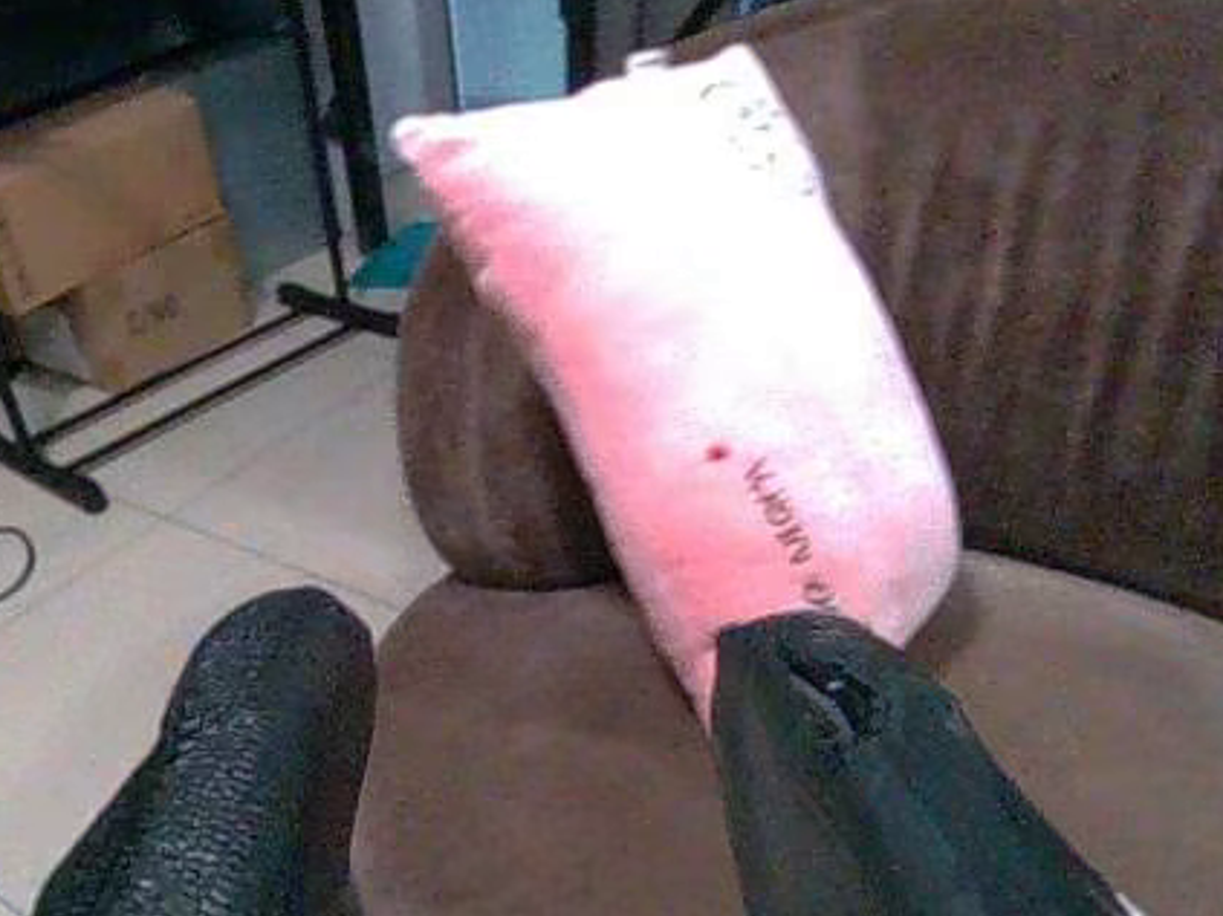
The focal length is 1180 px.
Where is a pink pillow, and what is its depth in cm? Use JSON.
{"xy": [704, 365], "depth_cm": 59.8}
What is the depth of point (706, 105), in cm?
65.4
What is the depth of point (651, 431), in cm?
60.2
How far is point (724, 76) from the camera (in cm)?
68.2
